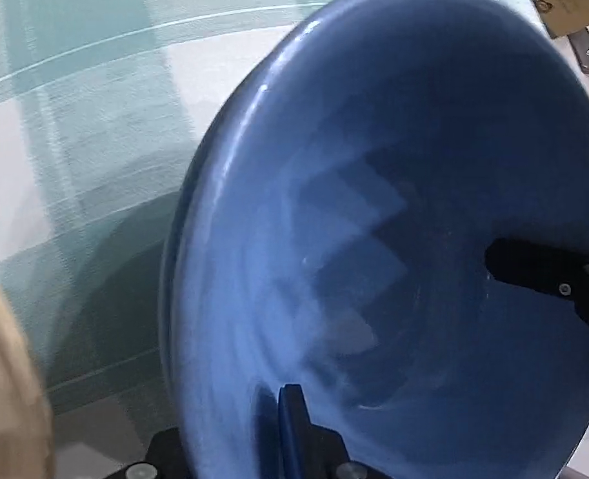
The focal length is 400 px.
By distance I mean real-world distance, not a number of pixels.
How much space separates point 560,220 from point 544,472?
0.10m

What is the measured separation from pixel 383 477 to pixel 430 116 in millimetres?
125

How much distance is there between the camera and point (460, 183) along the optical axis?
0.521 feet

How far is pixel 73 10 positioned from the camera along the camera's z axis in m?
0.15

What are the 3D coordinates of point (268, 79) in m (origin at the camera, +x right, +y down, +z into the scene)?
(-0.004, -0.028, 0.066)

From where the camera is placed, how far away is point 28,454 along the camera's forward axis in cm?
11.8

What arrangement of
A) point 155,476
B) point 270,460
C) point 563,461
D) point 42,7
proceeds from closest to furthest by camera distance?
point 155,476 < point 270,460 < point 563,461 < point 42,7

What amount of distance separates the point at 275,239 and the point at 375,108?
5.9 cm

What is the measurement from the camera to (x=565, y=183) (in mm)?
133

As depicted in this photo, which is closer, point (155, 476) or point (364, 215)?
point (155, 476)

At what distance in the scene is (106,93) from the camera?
0.16 m

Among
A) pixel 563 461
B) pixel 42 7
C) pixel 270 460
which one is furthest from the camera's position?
pixel 42 7

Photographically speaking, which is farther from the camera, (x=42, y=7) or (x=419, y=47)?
(x=42, y=7)

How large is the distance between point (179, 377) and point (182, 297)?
0.046 feet

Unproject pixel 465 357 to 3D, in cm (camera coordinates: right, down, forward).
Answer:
(8.1, 5.2, 16.6)

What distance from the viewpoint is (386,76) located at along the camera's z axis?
0.12 m

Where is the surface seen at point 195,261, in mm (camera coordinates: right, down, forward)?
(-16, 3, 62)

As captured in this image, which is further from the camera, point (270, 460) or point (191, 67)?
point (191, 67)

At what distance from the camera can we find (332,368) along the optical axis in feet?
0.49

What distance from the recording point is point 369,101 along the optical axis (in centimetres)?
13.1

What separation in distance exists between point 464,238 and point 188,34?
0.16m

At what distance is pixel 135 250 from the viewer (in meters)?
0.16

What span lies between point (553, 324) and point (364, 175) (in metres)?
0.11
